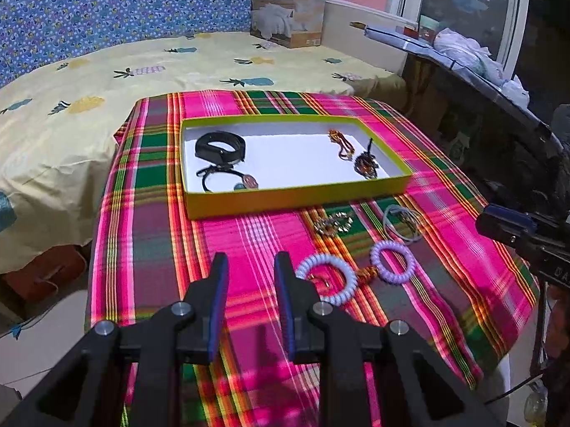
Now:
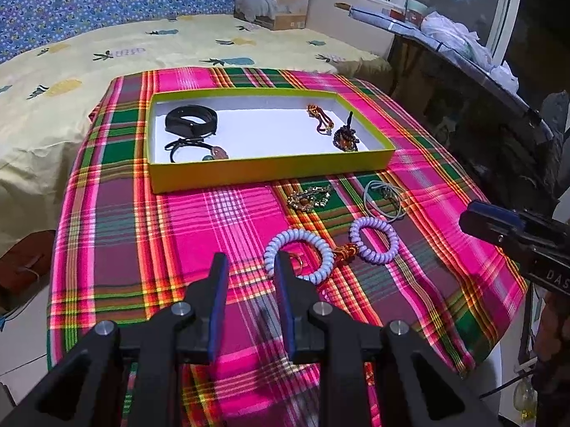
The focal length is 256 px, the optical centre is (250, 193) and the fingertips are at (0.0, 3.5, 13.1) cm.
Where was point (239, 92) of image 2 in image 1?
[264, 119]
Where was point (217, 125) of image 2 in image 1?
[245, 152]
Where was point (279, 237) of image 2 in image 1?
[307, 260]
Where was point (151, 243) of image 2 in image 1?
[189, 267]
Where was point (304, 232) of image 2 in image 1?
[330, 256]
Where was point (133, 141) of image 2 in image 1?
[164, 166]
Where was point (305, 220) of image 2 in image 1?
[330, 245]
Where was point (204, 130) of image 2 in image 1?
[233, 157]
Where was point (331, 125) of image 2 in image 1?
[352, 150]
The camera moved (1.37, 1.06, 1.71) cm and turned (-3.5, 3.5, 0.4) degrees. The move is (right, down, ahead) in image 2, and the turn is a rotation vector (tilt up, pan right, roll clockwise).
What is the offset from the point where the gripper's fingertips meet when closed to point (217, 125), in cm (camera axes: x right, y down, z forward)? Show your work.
Match in image 1: (245, 152)
Lens distortion: too large to triangulate
Depth ≈ 29.4 cm
Right of the camera ≈ -3.9 cm
Down from the camera ≈ -8.0 cm
Offset = (right, down, depth) − fingertips = (-3.9, -8.0, 29.4) − (0.0, 3.5, 13.1) = (-3.9, -11.5, 16.3) cm
Would the fingertips close on that exact spot? no
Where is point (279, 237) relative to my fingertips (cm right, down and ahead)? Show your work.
Match in image 1: (307, 260)
Lens distortion: too large to triangulate
Depth ≈ 19.7 cm
Right of the camera = (x − centre x) × depth / focal length = (279 − 250) × 19.7 / 256 = 2.2 cm
Down from the camera = (y − centre y) × depth / focal length = (237 − 193) × 19.7 / 256 = 3.4 cm
Offset = (right, down, depth) − fingertips = (2.2, 3.4, 19.7) − (0.0, 3.5, 13.1) = (2.2, -0.1, 6.6) cm
Would the fingertips close on that exact spot? no
